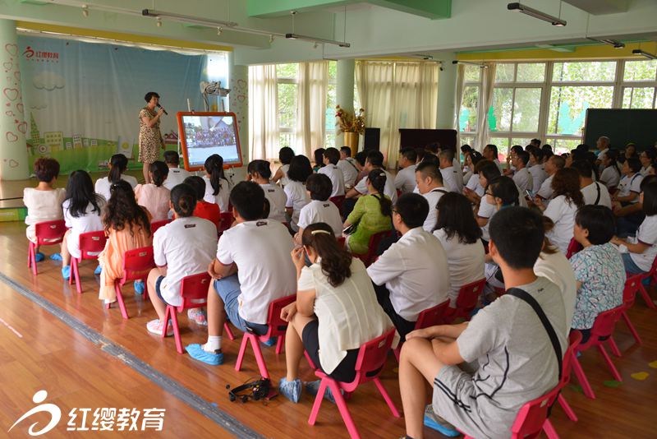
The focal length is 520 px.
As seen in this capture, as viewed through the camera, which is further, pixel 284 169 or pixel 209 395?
pixel 284 169

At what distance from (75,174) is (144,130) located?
3.43 metres

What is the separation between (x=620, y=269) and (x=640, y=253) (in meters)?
1.32

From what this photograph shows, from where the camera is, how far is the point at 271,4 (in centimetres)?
828

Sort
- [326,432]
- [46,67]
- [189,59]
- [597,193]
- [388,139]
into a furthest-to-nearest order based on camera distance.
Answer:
[388,139] → [189,59] → [46,67] → [597,193] → [326,432]

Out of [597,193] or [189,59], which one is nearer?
[597,193]

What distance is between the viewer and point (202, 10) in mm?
8289

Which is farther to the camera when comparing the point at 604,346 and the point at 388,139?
the point at 388,139

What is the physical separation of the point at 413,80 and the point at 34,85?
9325 millimetres

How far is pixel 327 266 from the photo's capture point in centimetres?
232

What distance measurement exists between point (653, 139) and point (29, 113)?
12.3 metres

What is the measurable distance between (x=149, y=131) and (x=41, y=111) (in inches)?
168

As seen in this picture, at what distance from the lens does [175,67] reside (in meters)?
12.3

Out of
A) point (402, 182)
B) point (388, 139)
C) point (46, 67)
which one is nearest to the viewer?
point (402, 182)

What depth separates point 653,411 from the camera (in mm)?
2902

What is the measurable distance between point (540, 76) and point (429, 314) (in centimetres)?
1269

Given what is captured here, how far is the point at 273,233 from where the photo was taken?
115 inches

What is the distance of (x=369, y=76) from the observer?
14328mm

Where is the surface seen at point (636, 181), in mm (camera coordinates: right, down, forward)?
(3644, -451, 6191)

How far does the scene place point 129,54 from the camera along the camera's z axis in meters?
11.5

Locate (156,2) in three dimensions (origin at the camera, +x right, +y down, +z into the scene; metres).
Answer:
(-2.55, -3.21, 7.77)

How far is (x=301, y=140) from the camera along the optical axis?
47.1 ft

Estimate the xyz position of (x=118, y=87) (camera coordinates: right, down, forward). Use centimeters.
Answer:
(-460, -289, 1149)
